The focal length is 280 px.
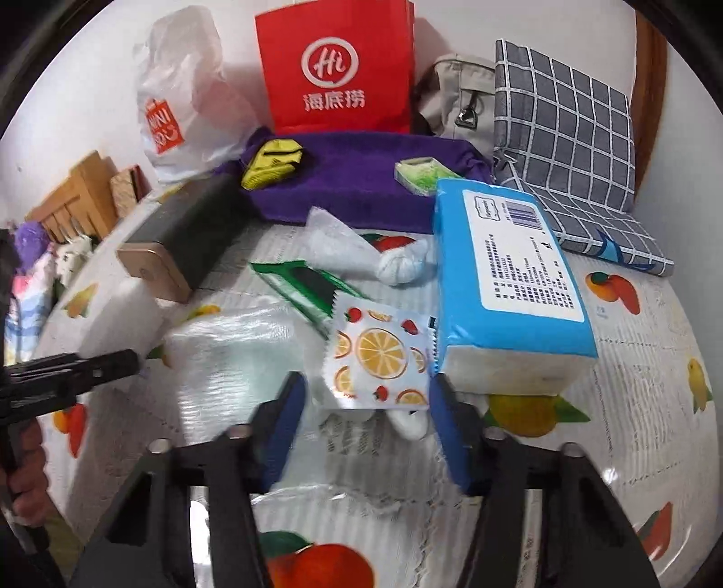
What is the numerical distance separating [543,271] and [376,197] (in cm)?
15.5

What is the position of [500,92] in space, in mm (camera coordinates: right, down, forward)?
(167, -269, 240)

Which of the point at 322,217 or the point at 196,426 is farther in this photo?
the point at 322,217

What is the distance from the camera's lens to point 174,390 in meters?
0.156

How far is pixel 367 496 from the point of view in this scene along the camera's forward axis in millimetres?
119

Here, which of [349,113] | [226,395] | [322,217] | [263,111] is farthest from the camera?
[263,111]

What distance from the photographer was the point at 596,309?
187 mm

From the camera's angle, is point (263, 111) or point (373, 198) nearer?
point (373, 198)

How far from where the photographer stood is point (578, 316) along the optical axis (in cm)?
11.7

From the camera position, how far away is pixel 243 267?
233mm

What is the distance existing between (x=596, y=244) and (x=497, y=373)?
0.218 metres

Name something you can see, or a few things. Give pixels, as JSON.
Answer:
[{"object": "fruit-print tablecloth", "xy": [633, 362]}, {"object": "crinkled clear plastic bag", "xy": [235, 358]}]

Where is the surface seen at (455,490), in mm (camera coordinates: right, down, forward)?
(46, 96, 118)

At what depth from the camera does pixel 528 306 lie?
4.78 inches

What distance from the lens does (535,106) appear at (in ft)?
0.771

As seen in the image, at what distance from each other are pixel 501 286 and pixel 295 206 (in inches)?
7.90

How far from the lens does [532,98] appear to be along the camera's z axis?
0.229m

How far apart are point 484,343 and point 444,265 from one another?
0.166 feet
